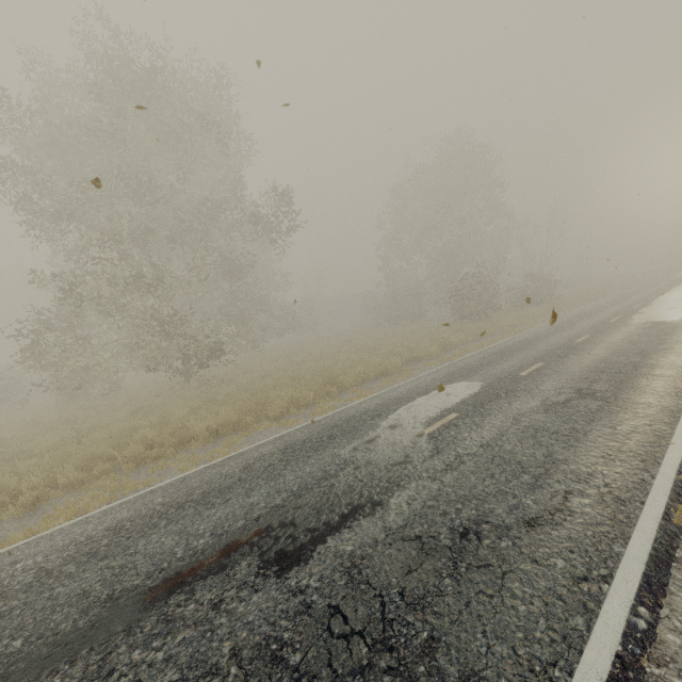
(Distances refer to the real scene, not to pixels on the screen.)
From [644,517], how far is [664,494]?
628 millimetres

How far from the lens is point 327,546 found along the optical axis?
13.9 ft

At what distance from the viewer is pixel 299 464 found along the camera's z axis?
22.1ft

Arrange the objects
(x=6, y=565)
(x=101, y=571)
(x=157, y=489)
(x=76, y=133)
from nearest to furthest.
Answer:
(x=101, y=571) → (x=6, y=565) → (x=157, y=489) → (x=76, y=133)

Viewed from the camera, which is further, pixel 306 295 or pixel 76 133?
pixel 306 295

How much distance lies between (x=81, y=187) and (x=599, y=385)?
64.3 feet

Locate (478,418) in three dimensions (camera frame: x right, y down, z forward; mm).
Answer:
(3005, 1682, 7426)

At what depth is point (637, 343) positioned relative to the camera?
1146 cm

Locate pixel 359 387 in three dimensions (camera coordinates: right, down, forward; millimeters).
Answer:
(706, 1754, 12906)

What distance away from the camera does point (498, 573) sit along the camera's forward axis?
11.4ft

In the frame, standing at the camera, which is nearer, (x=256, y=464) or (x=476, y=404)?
(x=256, y=464)

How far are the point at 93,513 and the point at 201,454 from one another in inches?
97.6

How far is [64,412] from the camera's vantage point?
719 inches

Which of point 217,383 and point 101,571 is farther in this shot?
point 217,383

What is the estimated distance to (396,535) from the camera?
167 inches

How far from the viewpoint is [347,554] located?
4.05 metres

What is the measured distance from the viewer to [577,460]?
5250mm

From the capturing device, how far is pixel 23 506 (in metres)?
7.42

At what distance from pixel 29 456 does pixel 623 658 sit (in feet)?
49.3

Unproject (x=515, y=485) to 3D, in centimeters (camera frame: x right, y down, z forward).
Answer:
(249, 207, 488)

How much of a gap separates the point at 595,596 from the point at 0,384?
30.8 m

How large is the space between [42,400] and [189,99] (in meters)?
24.0

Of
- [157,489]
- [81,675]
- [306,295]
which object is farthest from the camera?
[306,295]
